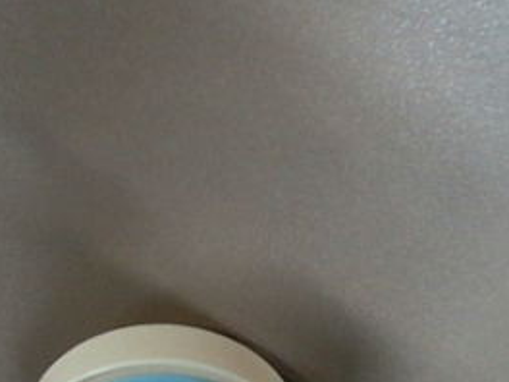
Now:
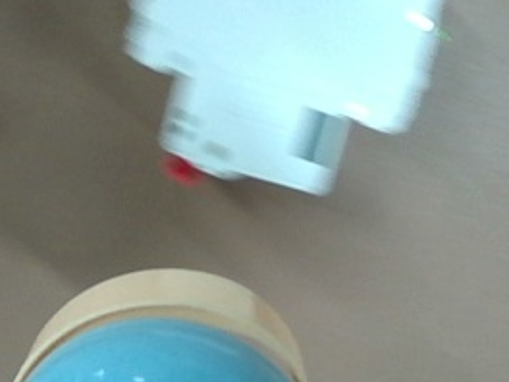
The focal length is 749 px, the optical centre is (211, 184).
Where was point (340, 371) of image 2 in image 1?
out of view
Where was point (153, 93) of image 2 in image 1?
out of view
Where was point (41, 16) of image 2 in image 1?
out of view
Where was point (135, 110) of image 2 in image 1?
out of view
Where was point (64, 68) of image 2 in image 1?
out of view
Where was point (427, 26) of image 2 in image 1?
out of view
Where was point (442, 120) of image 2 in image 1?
out of view
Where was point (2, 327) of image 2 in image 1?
out of view
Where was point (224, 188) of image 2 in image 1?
out of view
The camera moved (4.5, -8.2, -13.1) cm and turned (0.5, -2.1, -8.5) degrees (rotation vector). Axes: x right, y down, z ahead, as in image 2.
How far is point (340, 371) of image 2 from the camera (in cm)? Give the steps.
In image 1: out of view, so can't triangulate
Estimated depth: about 25.7 cm
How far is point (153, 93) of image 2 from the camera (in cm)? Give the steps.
In image 1: out of view, so can't triangulate
Estimated depth: about 24.1 cm
